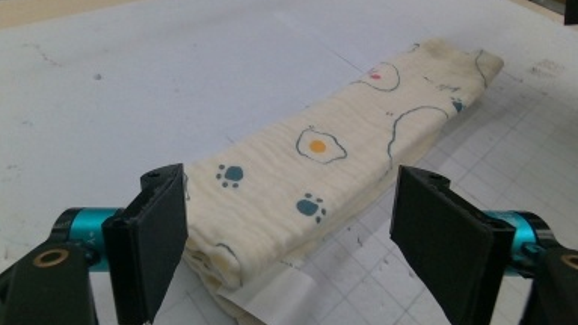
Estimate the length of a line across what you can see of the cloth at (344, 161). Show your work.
True size ≈ 7.1 cm
Endpoints: (310, 106), (369, 201)
Size in pixels = √((369 - 310)² + (201 - 106)²) = 112 px
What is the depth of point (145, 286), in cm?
6.8
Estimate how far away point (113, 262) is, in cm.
6.6
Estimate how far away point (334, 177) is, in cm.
17.5
